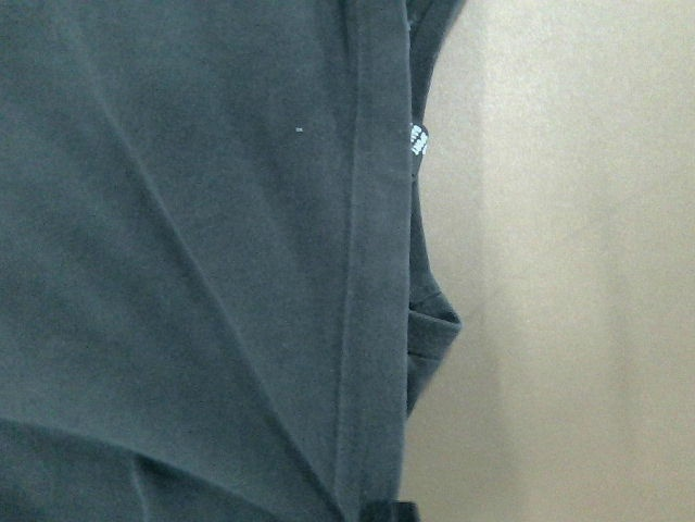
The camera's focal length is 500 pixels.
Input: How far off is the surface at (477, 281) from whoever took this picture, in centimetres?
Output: Approx. 20.7 centimetres.
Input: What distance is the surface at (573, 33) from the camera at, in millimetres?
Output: Approx. 224 millimetres.
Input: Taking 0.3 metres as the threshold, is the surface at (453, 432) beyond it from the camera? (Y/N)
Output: N.
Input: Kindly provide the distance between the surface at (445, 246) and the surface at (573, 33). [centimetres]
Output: Approx. 11.3 centimetres.
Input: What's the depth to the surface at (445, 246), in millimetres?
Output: Approx. 210 millimetres.
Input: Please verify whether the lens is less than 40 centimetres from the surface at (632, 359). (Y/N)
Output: Y.
